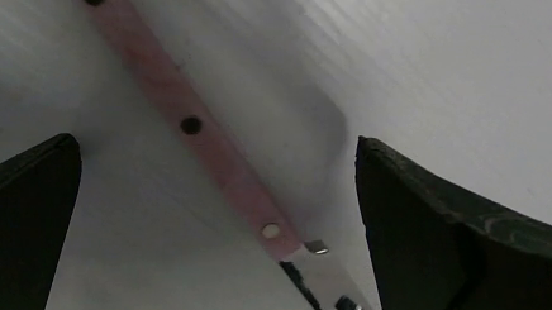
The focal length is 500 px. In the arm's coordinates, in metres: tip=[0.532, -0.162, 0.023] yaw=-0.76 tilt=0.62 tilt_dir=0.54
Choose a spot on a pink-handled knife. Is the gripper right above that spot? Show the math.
Pink-handled knife: at (314, 272)
Where the gripper would land: (213, 139)
Offset right in the picture ~ 0.036 m
Offset up in the picture ~ -0.054 m
Picture right, in the arm's axes = (cos(yaw), sin(yaw)) = (cos(-0.76), sin(-0.76)) = (0.725, -0.689)
Picture up, in the arm's axes = (-sin(yaw), cos(yaw)) = (0.689, 0.725)
Move = offset right * picture right + offset up * picture up = 0.036 * (0.725, -0.689) + (-0.054) * (0.689, 0.725) = (-0.011, -0.064) m
Goal = tip + move = (0.532, -0.162) + (-0.011, -0.064) = (0.521, -0.226) m
Length of the move = sqrt((-0.011)**2 + (-0.064)**2) = 0.065 m
Lined up (within 0.02 m)? 0.065 >= 0.02, so no
